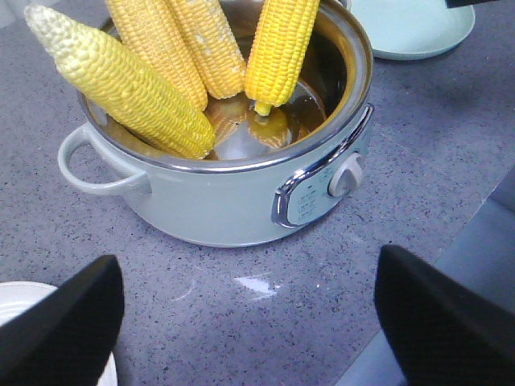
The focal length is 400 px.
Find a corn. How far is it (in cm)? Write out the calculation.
Location: (111, 75)
Endpoints: (97, 104), (137, 55)
Size in pixels = sqrt((137 - 97)^2 + (104 - 55)^2) = 63 px
Physical size: about 4.3 cm
Depth = focal length * physical size / size in pixels = 400 * 4.3 / 63 = 27.3 cm
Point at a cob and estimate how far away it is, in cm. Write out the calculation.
Location: (201, 19)
Endpoints: (192, 51), (232, 34)
Size in pixels = sqrt((232 - 192)^2 + (51 - 34)^2) = 43 px
Physical size: about 4.2 cm
Depth = focal length * physical size / size in pixels = 400 * 4.2 / 43 = 39.1 cm
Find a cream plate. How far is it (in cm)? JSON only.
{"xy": [18, 295], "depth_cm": 33.0}
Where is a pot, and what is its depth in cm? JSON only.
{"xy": [251, 199], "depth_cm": 28.6}
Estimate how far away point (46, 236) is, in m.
0.387
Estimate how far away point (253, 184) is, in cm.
27.5
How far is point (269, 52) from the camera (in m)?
0.356
